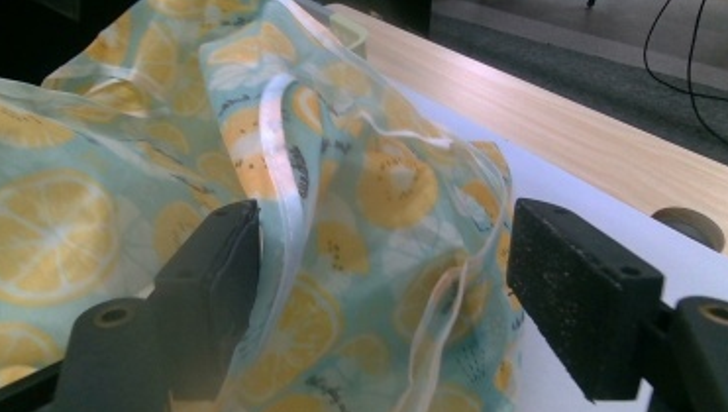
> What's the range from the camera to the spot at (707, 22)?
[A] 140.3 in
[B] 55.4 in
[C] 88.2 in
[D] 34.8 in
[B] 55.4 in
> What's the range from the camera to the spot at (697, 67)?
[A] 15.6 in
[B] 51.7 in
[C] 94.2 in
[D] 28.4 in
[B] 51.7 in
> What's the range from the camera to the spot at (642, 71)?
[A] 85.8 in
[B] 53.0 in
[B] 53.0 in
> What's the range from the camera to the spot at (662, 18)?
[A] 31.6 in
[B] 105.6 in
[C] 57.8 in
[C] 57.8 in
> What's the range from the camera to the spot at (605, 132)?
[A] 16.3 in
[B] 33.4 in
[A] 16.3 in
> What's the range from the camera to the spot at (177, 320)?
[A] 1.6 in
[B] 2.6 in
[B] 2.6 in
